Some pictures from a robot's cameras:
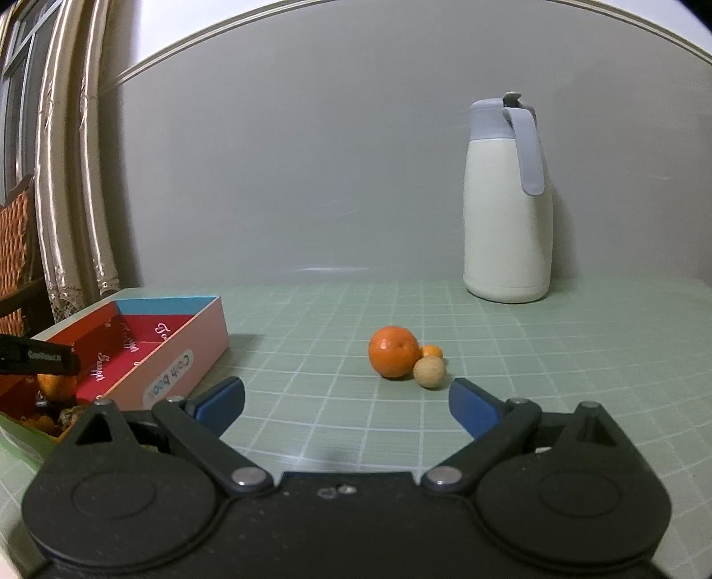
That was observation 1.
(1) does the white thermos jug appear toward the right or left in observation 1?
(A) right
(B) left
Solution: A
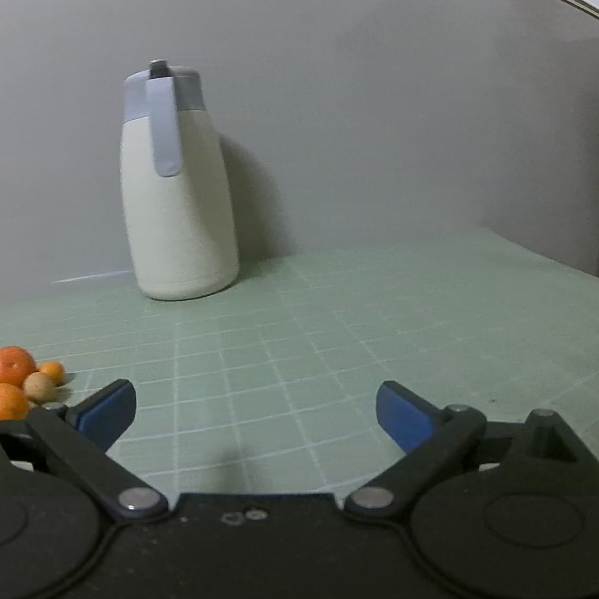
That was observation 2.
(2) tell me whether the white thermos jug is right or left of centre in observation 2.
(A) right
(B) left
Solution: B
